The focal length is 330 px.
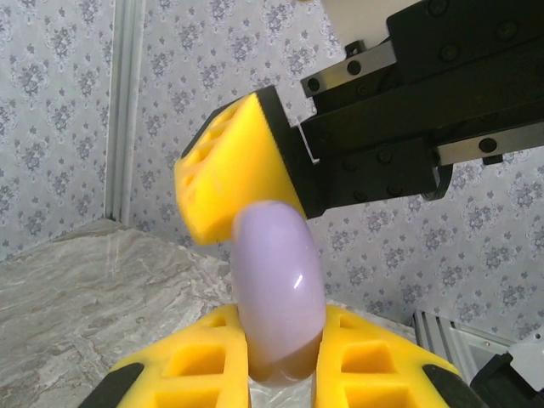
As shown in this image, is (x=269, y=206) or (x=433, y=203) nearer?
(x=269, y=206)

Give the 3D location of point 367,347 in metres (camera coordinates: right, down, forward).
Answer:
(0.019, 0.030, 0.069)

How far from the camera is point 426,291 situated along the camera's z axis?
0.686m

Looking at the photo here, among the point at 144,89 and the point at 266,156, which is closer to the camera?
the point at 266,156

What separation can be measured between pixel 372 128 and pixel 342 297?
0.654m

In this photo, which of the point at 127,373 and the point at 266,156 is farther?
the point at 266,156

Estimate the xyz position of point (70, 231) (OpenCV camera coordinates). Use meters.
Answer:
(-0.445, 0.058, 0.714)

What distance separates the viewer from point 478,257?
0.638 m

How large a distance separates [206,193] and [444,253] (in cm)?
66.2

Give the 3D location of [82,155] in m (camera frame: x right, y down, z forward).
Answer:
(-0.401, -0.103, 0.687)

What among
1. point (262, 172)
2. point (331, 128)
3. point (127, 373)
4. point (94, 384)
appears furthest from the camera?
point (94, 384)

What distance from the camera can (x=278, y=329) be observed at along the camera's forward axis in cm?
7.0

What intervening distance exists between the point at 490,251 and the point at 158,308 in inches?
24.00

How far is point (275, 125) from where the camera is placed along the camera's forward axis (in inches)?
5.47

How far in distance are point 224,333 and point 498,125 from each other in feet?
0.401

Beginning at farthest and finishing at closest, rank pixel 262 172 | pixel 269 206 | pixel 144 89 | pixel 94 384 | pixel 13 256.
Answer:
1. pixel 144 89
2. pixel 13 256
3. pixel 94 384
4. pixel 262 172
5. pixel 269 206

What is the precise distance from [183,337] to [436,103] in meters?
0.114

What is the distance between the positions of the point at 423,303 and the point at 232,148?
701 mm

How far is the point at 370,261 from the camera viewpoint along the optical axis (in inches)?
27.54

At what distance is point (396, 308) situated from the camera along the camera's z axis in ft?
2.340

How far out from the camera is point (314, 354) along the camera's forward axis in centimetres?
7.3

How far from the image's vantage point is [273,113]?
0.139 meters

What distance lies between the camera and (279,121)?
0.464 feet
